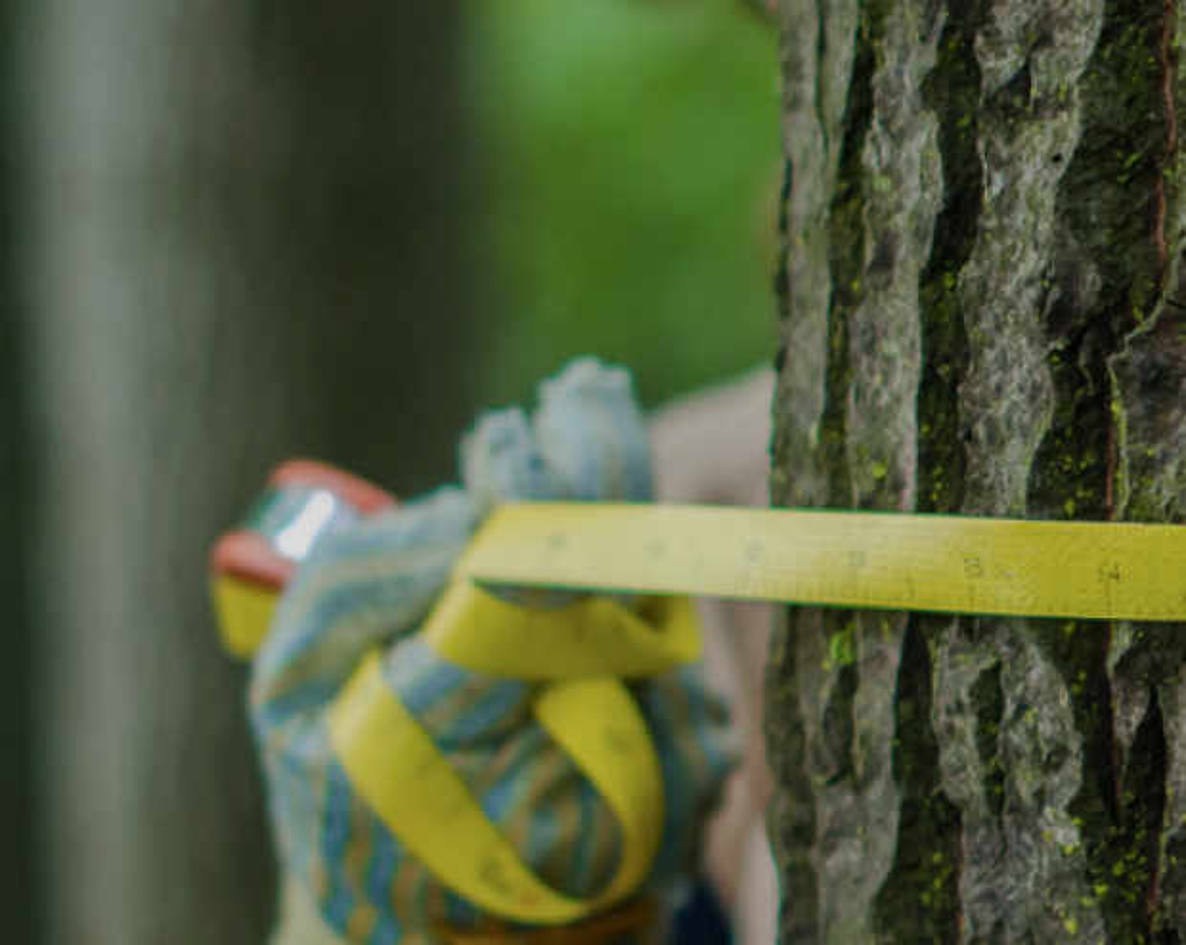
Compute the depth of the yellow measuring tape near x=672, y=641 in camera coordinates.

44.5 centimeters.

